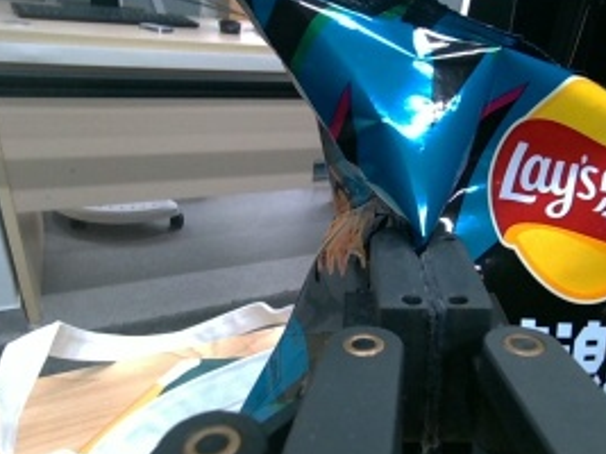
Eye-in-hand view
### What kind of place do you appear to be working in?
An office or lab

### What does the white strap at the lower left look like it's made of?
Fabric, perhaps canvas

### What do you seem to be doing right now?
Gripping a bag of chips

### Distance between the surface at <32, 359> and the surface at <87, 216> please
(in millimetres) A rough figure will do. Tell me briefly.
About 1528 millimetres, straight-line.

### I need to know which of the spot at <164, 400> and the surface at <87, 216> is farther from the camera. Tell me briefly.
The surface at <87, 216> is further.

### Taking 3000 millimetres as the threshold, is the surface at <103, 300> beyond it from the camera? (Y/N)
N

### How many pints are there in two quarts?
Four pints

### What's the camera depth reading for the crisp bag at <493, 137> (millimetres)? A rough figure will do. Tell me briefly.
It's roughly 111 millimetres from the lens.

